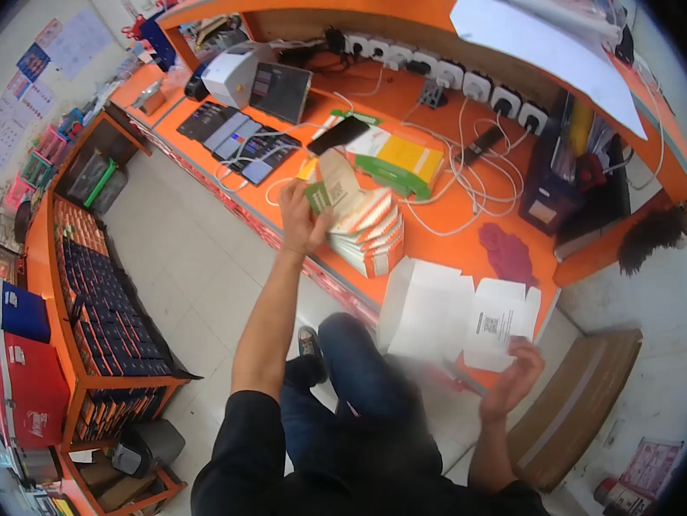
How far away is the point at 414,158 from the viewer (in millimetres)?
559

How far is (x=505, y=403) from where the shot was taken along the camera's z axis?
10.39 inches

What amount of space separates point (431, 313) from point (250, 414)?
1.175ft

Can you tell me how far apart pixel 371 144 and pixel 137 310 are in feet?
5.571

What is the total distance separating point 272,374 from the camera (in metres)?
0.336

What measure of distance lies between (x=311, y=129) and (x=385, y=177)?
261mm

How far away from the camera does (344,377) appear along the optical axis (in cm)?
59.1

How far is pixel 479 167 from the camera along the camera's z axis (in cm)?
56.3

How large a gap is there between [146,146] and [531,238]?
9.570 ft

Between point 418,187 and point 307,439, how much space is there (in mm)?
629

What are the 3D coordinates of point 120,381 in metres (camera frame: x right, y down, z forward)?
(-1.012, 0.563, 0.777)

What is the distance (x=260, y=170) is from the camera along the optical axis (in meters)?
0.620

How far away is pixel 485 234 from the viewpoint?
19.65 inches

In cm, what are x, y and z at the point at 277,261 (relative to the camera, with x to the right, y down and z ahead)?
(-11.3, 0.7, 44.7)

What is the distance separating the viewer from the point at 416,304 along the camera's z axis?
1.583ft

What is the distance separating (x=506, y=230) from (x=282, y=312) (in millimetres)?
481

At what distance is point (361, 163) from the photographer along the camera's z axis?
1.865ft

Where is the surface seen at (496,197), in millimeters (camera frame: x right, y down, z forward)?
(361, -142, 533)
